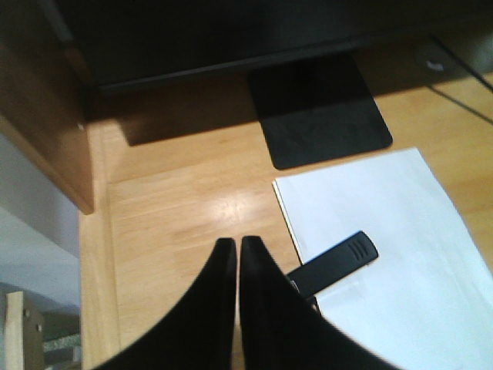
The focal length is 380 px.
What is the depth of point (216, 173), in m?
0.52
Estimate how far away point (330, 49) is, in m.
0.41
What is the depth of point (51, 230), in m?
0.55
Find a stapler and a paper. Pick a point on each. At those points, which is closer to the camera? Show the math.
Stapler: pixel (335, 264), depth ≈ 38.6 cm
Paper: pixel (393, 240), depth ≈ 45.9 cm
Compare the depths: 38.6 < 45.9
Closer to the camera: stapler
